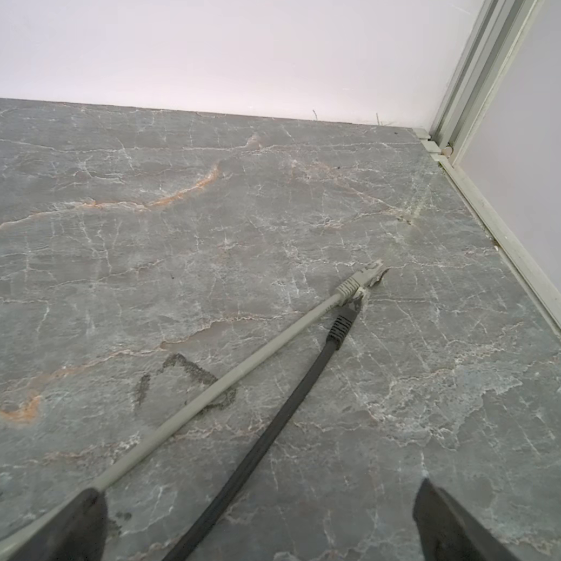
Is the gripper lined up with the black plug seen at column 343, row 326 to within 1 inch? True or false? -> False.
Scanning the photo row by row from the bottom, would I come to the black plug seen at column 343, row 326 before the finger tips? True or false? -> False.
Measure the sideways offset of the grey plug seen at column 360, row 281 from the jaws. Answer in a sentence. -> Centering the tool tip on the grey plug seen at column 360, row 281 calls for a sideways translation of 2.6 inches right.
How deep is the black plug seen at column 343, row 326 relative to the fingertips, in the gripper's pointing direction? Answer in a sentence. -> The along-axis distance from the fingertips to the black plug seen at column 343, row 326 works out to 4.7 inches.
